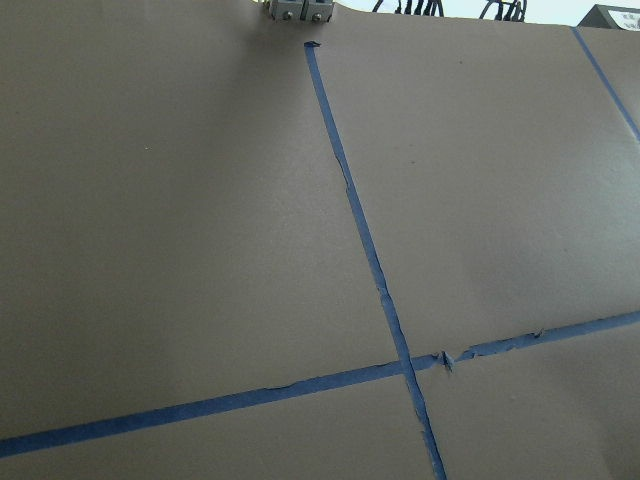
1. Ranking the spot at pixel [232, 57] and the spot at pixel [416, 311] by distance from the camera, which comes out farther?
The spot at pixel [232, 57].
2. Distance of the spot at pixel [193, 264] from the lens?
353 mm.
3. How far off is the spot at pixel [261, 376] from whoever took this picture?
328 mm.
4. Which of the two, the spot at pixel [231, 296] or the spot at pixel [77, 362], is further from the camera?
The spot at pixel [231, 296].
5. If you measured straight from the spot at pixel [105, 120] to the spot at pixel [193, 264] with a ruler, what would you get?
151 mm.
